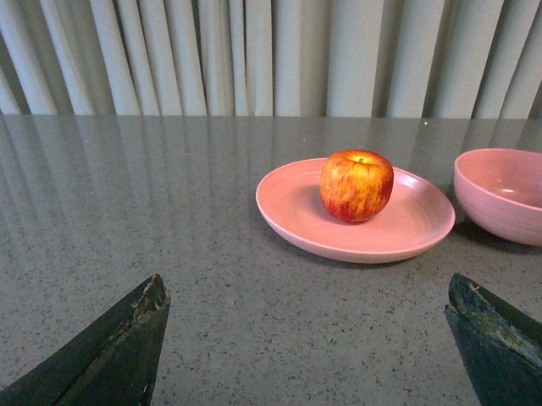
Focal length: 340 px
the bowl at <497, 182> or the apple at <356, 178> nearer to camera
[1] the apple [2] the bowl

1

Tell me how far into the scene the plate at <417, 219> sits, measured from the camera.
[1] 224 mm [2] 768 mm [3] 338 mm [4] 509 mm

3

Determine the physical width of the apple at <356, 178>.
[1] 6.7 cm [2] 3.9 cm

1

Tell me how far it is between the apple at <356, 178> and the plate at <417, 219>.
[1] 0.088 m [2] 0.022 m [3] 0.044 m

1

